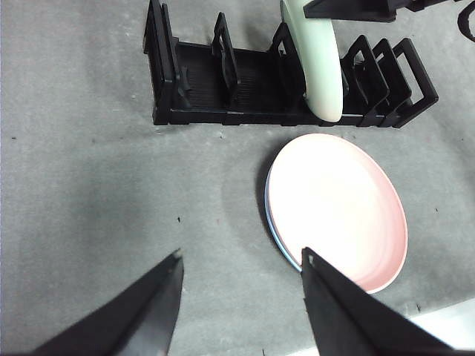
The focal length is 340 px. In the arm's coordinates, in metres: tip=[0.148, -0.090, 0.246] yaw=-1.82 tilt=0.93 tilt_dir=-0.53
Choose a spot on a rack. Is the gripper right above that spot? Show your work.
Rack: pixel (201, 97)
Spot straight below the gripper: (157, 327)
Offset right in the image ≈ 0.019 m
Offset up in the image ≈ 0.266 m
Image right, in the arm's axes = (cos(yaw), sin(yaw)) = (cos(-1.82), sin(-1.82)) = (-0.247, -0.969)
Image up, in the arm's axes = (-sin(yaw), cos(yaw)) = (0.969, -0.247)
Move = offset right × image right + offset up × image up = 0.019 × (-0.247, -0.969) + 0.266 × (0.969, -0.247) = (0.253, -0.084) m
Target = tip + move = (0.148, -0.090) + (0.253, -0.084) = (0.401, -0.174) m
Length of the move = √(0.253² + (-0.084)²) = 0.267 m
Lined up (within 0.02 m)? 0.267 ≥ 0.02, so no
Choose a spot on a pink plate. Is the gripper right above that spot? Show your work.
Pink plate: pixel (338, 207)
Spot straight below the gripper: (157, 327)
Offset right in the image ≈ 0.214 m
Offset up in the image ≈ 0.149 m
Image right, in the arm's axes = (cos(yaw), sin(yaw)) = (cos(-1.82), sin(-1.82)) = (-0.247, -0.969)
Image up, in the arm's axes = (-sin(yaw), cos(yaw)) = (0.969, -0.247)
Move = offset right × image right + offset up × image up = 0.214 × (-0.247, -0.969) + 0.149 × (0.969, -0.247) = (0.092, -0.244) m
Target = tip + move = (0.148, -0.090) + (0.092, -0.244) = (0.240, -0.334) m
Length of the move = √(0.092² + (-0.244)²) = 0.261 m
Lined up (within 0.02 m)? 0.261 ≥ 0.02, so no
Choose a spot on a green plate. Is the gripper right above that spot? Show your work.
Green plate: pixel (315, 64)
Spot straight below the gripper: (157, 327)
Offset right in the image ≈ 0.114 m
Offset up in the image ≈ 0.242 m
Image right, in the arm's axes = (cos(yaw), sin(yaw)) = (cos(-1.82), sin(-1.82)) = (-0.247, -0.969)
Image up, in the arm's axes = (-sin(yaw), cos(yaw)) = (0.969, -0.247)
Move = offset right × image right + offset up × image up = 0.114 × (-0.247, -0.969) + 0.242 × (0.969, -0.247) = (0.206, -0.170) m
Target = tip + move = (0.148, -0.090) + (0.206, -0.170) = (0.354, -0.260) m
Length of the move = √(0.206² + (-0.170)²) = 0.267 m
Lined up (within 0.02 m)? 0.267 ≥ 0.02, so no
